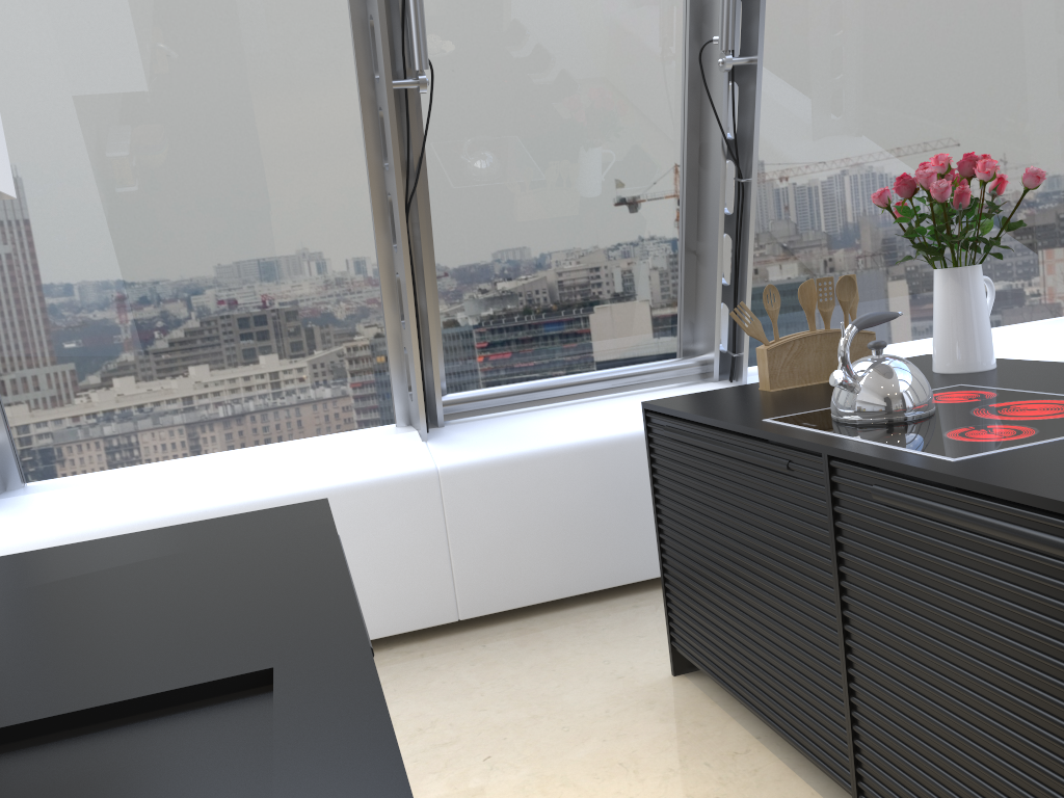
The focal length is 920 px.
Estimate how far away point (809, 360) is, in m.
2.64
